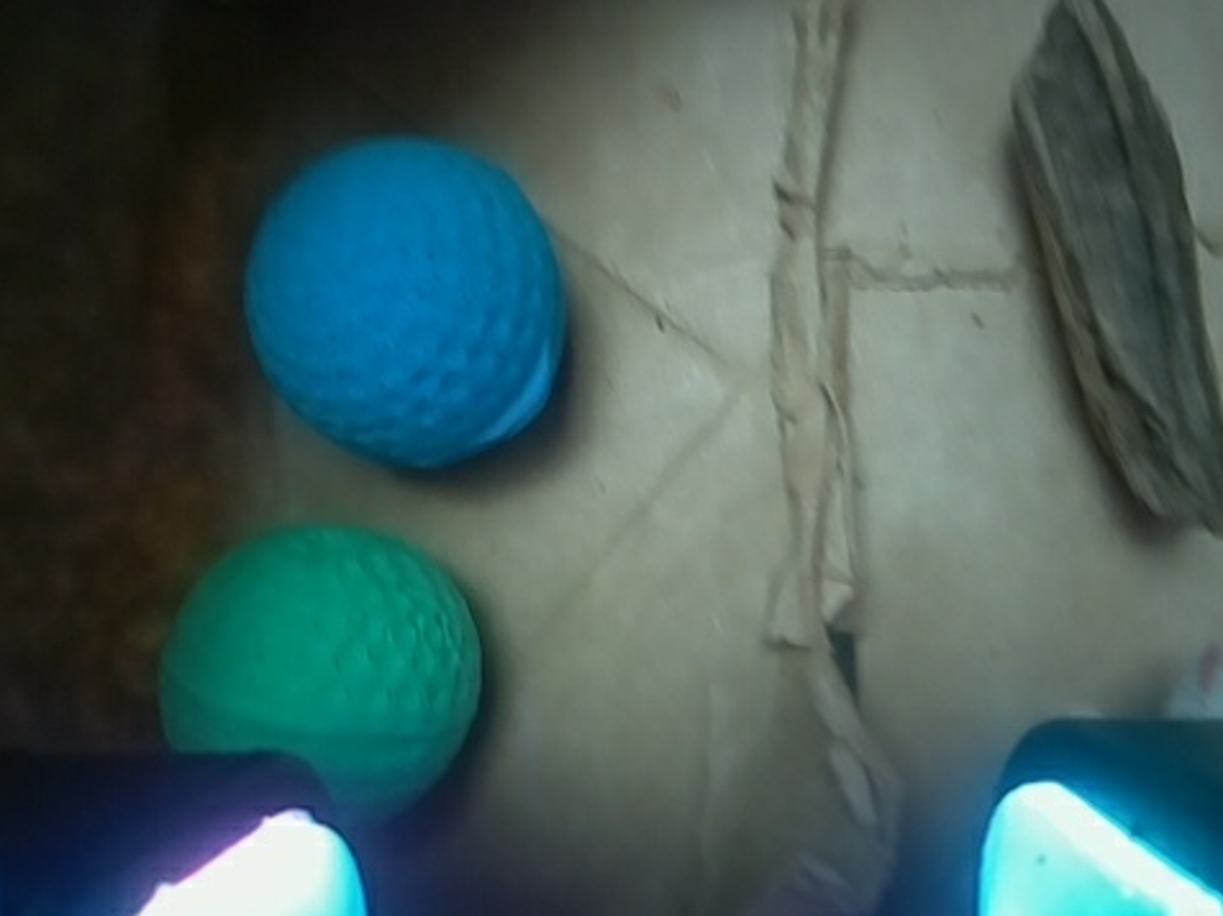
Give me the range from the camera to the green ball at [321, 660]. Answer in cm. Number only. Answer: 9.9
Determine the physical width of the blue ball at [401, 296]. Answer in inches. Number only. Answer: 1.5
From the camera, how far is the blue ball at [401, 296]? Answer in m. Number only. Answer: 0.096
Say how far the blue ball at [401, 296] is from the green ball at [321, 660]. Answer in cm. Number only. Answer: 4.4
